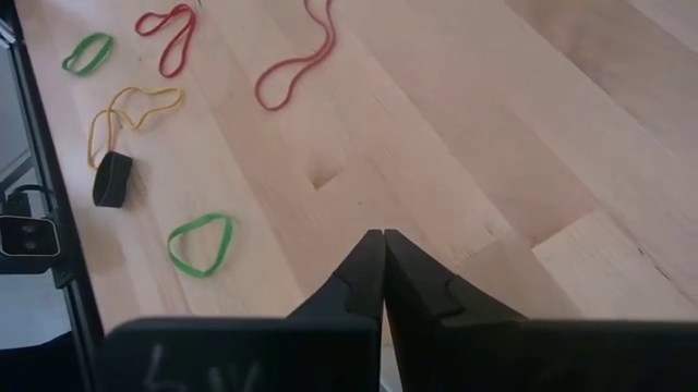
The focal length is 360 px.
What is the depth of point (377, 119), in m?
0.263
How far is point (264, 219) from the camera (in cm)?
27.8
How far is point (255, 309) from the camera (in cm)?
26.4
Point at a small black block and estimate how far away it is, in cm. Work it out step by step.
Pixel: (110, 180)
Edges: (106, 205), (117, 152)
Apparent size = sqrt((117 - 106)**2 + (205 - 152)**2) = 54 px
Physical size ~ 5.0 cm
Distance from the camera = focal length * physical size / apparent size = 360 * 5.0 / 54 = 33.3 cm
